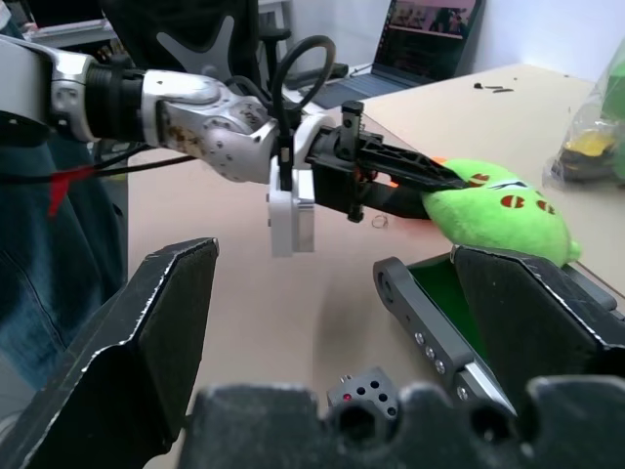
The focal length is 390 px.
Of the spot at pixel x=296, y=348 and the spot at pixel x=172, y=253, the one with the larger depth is the spot at pixel x=296, y=348.
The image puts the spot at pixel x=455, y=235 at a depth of 9.1 inches.
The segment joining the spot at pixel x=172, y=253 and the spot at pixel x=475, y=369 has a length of 7.2 inches.
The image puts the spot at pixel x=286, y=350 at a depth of 11.4 inches.
